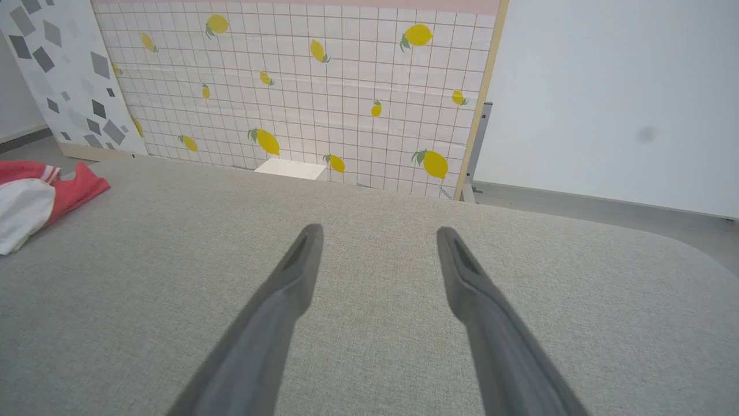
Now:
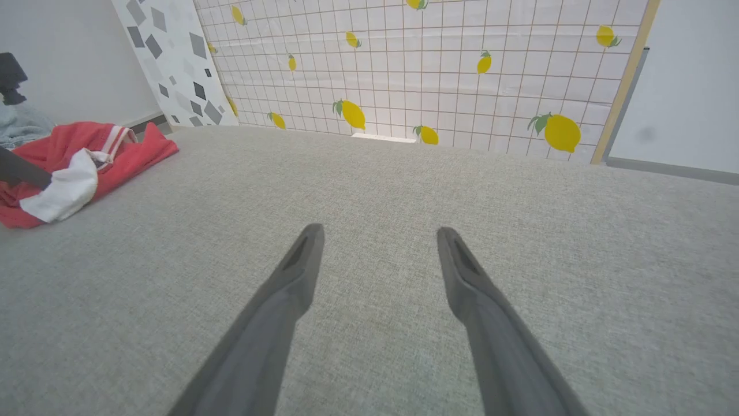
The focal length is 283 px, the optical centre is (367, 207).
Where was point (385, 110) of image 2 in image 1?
[298, 139]
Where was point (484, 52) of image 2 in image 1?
[375, 101]
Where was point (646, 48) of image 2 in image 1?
[491, 104]
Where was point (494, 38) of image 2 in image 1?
[382, 91]
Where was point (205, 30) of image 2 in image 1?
[110, 51]
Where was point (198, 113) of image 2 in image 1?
[96, 131]
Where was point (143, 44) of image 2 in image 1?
[30, 55]
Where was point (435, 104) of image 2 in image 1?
[340, 137]
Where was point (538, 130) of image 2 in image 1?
[419, 162]
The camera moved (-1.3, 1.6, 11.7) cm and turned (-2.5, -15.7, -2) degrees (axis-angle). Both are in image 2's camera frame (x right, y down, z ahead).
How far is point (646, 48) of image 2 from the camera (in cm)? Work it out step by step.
Match in image 1: (491, 104)
Lens distortion: too large to triangulate
Depth by eye ≈ 57.5 cm
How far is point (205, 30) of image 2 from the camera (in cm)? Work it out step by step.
Match in image 1: (110, 51)
Lens distortion: too large to triangulate
Depth by eye ≈ 90.7 cm
